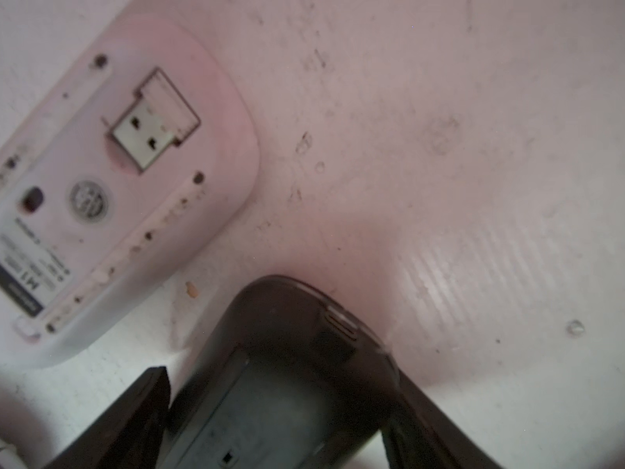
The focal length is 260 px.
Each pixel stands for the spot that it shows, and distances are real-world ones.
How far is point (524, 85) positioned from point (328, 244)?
64 mm

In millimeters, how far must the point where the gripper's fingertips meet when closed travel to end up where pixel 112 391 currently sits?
81

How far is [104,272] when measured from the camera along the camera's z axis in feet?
0.22

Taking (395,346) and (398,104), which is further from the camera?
(395,346)

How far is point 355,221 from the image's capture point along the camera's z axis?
0.09 meters

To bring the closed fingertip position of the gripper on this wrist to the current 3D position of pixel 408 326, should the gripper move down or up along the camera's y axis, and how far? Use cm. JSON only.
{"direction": "up", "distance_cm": 2.1}

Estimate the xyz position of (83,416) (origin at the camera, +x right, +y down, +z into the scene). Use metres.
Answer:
(-0.110, 0.082, 0.112)

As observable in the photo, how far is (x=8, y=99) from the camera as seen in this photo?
0.07 metres

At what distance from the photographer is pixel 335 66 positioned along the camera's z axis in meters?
0.07

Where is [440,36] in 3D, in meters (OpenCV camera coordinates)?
(0.032, -0.048, 0.073)

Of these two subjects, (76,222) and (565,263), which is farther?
(565,263)

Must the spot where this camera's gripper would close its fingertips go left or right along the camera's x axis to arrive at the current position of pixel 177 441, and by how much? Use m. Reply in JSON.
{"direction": "left", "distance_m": 0.031}

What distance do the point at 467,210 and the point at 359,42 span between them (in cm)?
5.4

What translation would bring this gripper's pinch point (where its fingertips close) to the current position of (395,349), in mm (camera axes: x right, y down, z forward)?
(41, -12, 4)

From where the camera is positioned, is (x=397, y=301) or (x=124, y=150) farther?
(x=397, y=301)

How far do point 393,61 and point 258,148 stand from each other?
4.3 centimetres

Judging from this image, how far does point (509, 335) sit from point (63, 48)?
0.17 metres

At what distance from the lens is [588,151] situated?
0.08m

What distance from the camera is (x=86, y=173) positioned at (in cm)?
6.2

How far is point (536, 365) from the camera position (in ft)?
0.32

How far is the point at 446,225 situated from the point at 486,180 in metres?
0.01

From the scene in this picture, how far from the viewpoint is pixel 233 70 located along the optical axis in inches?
2.91

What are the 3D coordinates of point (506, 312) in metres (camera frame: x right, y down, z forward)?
(0.061, 0.023, 0.093)

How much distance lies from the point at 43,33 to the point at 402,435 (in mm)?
155

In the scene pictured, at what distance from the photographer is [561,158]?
3.16 inches
